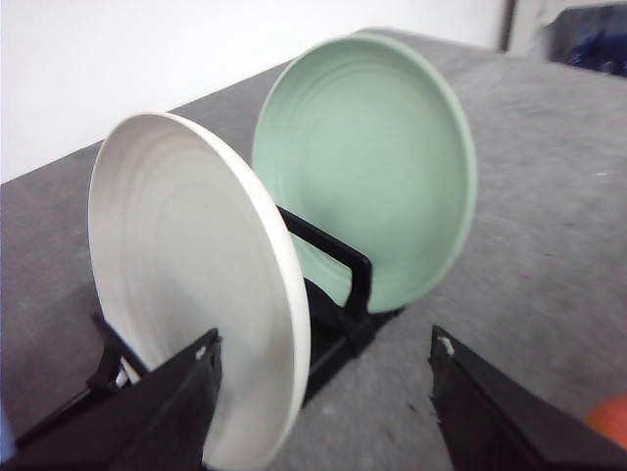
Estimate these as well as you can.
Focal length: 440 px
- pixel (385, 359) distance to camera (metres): 0.336
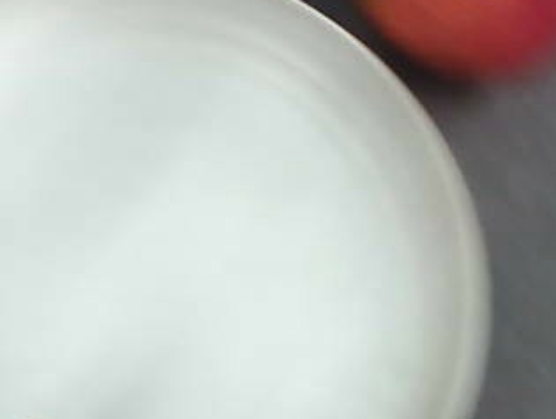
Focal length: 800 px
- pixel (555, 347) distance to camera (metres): 0.278
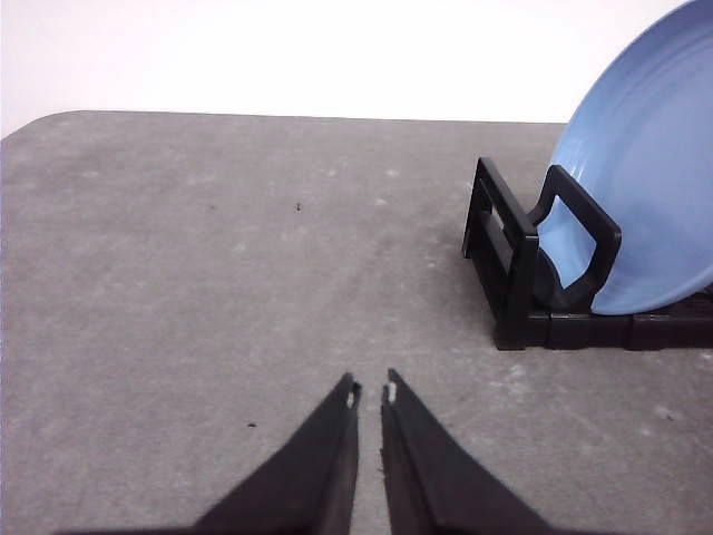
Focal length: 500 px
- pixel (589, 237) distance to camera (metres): 0.350
